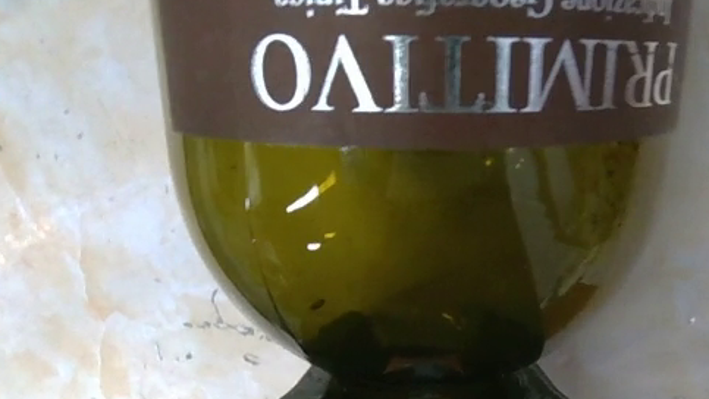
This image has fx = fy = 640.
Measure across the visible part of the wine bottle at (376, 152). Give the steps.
Actual size ≈ 7.5 cm
Endpoints: (171, 152), (642, 152)
Size in pixels = 642 - 171 = 471 px
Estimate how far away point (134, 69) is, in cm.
13.8
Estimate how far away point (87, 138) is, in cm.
14.3
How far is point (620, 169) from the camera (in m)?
0.10
